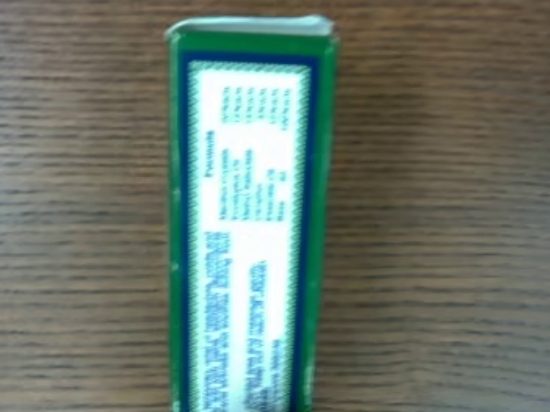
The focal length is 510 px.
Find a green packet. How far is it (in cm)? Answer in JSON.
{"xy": [251, 63], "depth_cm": 7.6}
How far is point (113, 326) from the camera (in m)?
0.121
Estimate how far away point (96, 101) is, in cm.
10.9
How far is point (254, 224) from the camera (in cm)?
8.4
